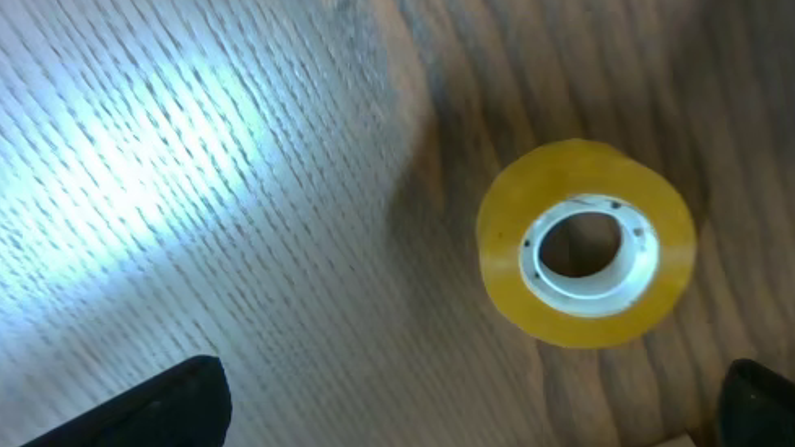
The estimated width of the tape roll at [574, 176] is 6 cm.
